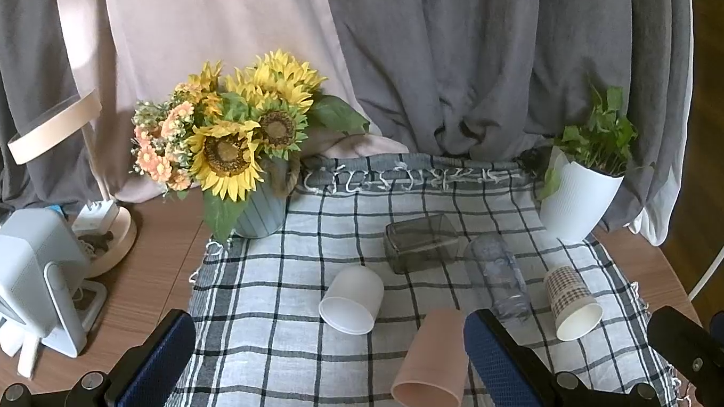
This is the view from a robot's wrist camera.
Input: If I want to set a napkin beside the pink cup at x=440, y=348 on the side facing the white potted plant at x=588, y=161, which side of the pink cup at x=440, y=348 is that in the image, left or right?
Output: right
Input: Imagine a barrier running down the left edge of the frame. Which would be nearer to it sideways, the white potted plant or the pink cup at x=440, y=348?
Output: the pink cup
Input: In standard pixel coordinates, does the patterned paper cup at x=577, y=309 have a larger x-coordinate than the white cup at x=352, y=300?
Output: yes
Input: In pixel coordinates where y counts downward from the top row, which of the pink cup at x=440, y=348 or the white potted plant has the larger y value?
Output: the pink cup
